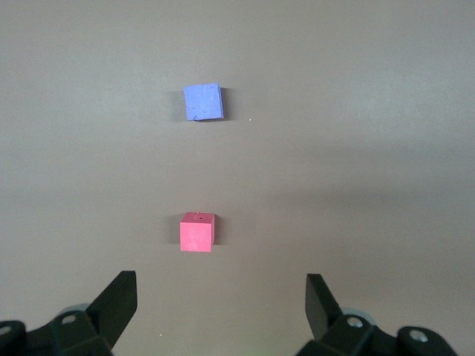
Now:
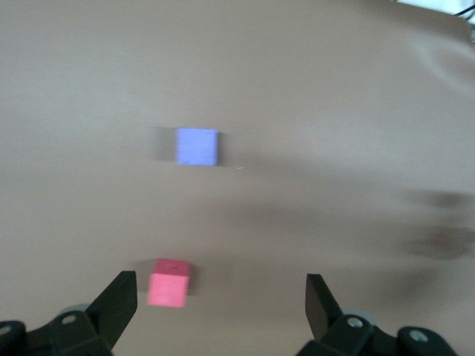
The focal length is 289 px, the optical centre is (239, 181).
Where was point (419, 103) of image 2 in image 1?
[439, 21]
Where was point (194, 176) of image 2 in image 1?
[208, 132]
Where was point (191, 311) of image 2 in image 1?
[222, 259]
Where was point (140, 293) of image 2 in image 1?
[176, 244]
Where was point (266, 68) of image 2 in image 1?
[262, 16]
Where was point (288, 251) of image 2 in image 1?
[308, 196]
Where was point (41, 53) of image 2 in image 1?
[66, 41]
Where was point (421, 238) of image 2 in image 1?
[457, 171]
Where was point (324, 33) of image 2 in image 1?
out of view
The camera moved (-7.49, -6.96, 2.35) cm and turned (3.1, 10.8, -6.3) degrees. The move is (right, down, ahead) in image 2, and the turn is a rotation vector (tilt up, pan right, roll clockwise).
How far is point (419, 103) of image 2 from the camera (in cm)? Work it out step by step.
Match in image 1: (439, 21)
Lens distortion: small
With the camera's turn undone = (439, 21) rotated by (-3.1, -10.8, 6.3) degrees = (376, 73)
Parallax in x = 376 - 419 = -43 px
Pixels from centre = 376 - 239 = 137 px
Depth = (focal length · move right - pixels from centre · move ahead) / parallax = (289 · (-7.49) - 137 · 2.35) / (-43) = (-2164.61 - 321.95) / (-43) = -2486.56 / (-43) = 57.8 cm
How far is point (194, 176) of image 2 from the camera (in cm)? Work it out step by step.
Match in image 1: (208, 132)
Lens distortion: small
With the camera's turn undone = (208, 132) rotated by (-3.1, -10.8, 6.3) degrees = (157, 140)
Parallax in x = 157 - 194 = -37 px
Pixels from centre = 157 - 239 = -82 px
Depth = (focal length · move right - pixels from centre · move ahead) / parallax = (289 · (-7.49) - (-82) · 2.35) / (-37) = (-2164.61 - (-192.7)) / (-37) = -1971.91 / (-37) = 53.3 cm
